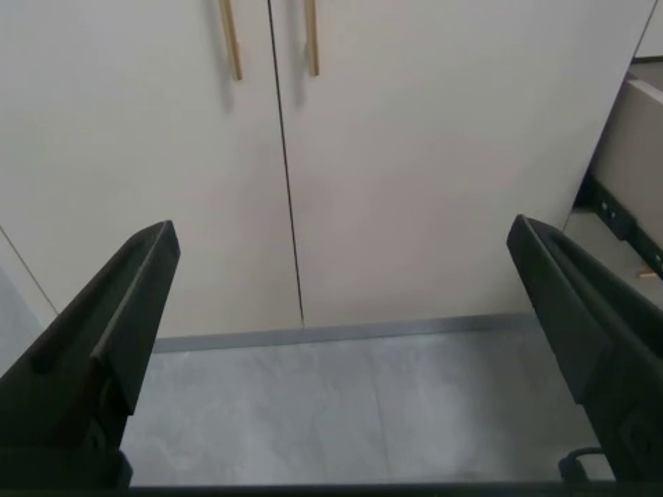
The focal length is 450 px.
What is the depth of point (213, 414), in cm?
82.8
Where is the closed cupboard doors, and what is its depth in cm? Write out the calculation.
Location: (426, 138)
Endpoints: (289, 162), (587, 162)
Span in pixels = 587 - 289 = 298 px
Actual span ≈ 40.6 cm
Distance = focal length × actual span / span in pixels = 450 × 40.6 / 298 = 61.3 cm
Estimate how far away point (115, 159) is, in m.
0.555
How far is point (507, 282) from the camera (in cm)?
76.7
